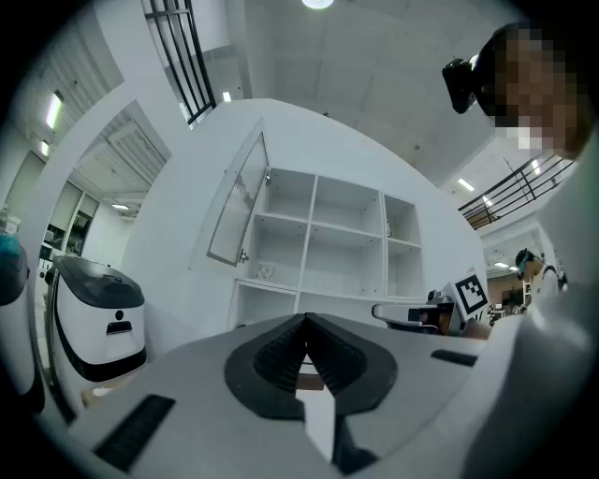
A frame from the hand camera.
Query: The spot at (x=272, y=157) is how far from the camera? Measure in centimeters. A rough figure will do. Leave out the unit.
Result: 110
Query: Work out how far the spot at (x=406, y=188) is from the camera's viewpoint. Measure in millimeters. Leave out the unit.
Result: 1152
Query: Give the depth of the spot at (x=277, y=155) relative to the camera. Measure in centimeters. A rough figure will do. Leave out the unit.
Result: 112
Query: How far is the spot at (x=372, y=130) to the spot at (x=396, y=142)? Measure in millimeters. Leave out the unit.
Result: 844
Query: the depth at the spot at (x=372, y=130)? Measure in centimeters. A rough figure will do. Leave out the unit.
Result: 335
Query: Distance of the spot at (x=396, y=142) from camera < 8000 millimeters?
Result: yes
